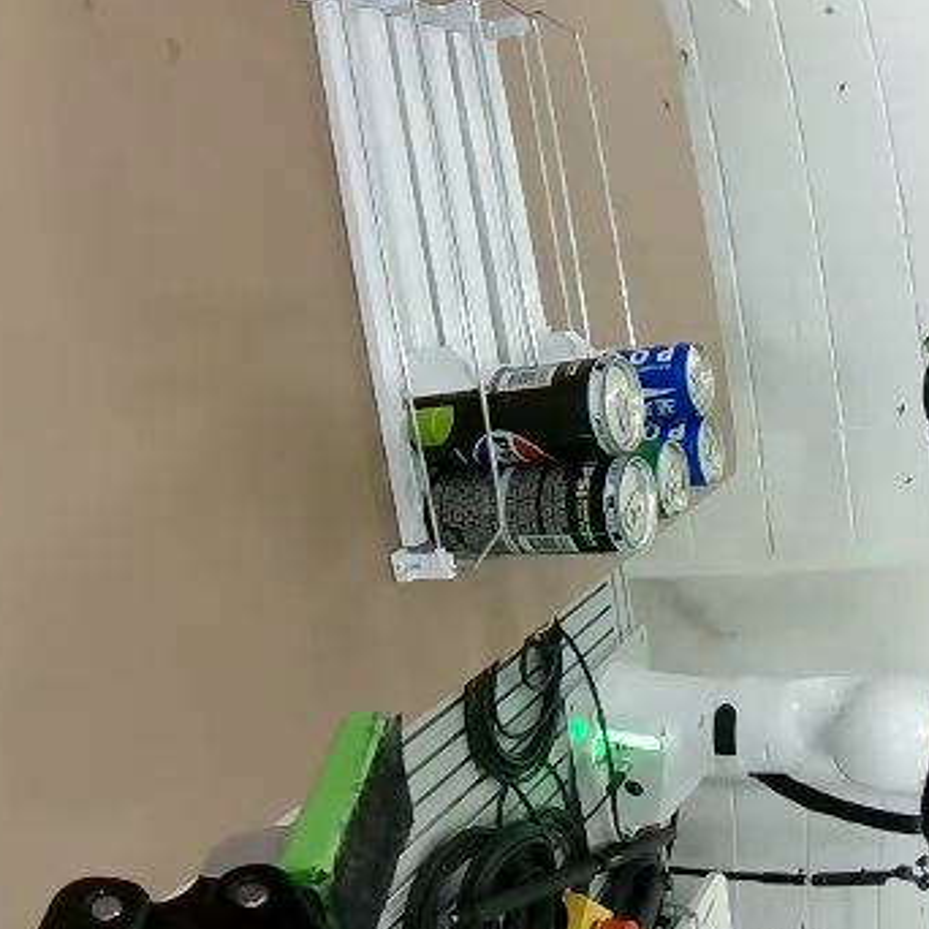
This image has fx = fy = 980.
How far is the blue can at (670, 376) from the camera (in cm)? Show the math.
Actual size ≈ 5.1 cm
Edges: (666, 346), (676, 419)
Apparent size = √((676 - 666)² + (419 - 346)²) = 74 px
Distance from the camera = focal length · actual size / apparent size = 980 · 5.1 / 74 = 67.5 cm
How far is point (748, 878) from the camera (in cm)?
232.7
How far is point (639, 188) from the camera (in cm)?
98.5
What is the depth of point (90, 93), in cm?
41.1
